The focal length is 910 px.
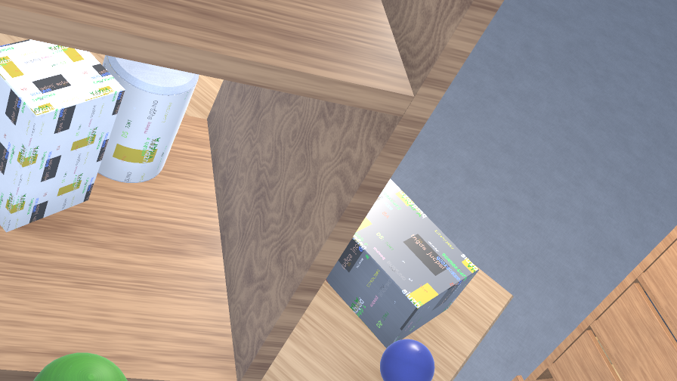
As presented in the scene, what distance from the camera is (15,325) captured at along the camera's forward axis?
0.635 meters

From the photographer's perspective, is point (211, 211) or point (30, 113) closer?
point (30, 113)

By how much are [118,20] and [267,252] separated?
266 millimetres

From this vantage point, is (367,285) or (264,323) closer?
(264,323)

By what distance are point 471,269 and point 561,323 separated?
4.679 feet

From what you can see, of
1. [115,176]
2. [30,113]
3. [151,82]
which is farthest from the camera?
[115,176]

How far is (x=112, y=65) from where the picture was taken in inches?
27.45

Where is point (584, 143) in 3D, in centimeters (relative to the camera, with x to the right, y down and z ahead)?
(74.5, -14.3, 275.8)

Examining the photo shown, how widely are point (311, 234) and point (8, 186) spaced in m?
0.234

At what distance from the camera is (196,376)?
2.184 feet

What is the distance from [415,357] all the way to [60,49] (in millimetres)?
359

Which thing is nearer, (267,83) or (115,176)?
(267,83)

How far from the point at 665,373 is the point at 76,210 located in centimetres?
115.9

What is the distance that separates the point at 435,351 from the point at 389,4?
370mm

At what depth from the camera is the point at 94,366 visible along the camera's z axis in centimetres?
58.0

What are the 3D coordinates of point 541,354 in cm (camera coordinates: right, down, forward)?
(45.5, 36.9, 204.3)

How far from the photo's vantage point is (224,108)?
0.816m

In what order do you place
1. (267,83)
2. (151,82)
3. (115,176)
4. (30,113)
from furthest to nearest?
(115,176) → (151,82) → (30,113) → (267,83)

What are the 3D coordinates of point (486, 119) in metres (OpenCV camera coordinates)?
(0.428, -0.204, 2.625)

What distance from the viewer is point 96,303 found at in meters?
0.674

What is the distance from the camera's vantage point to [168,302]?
70.1 cm

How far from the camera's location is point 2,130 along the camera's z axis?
639mm

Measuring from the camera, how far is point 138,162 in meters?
0.748
